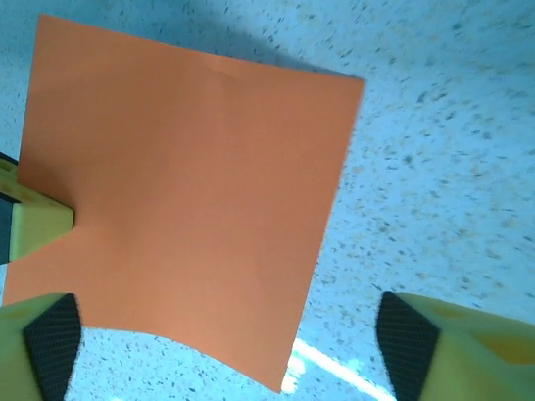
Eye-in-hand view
What left-right shift would put the TCP in line with the orange sheet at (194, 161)?
left: 0.8 inches
Please tell me the depth of the orange sheet as seen from the camera.
about 9.7 inches
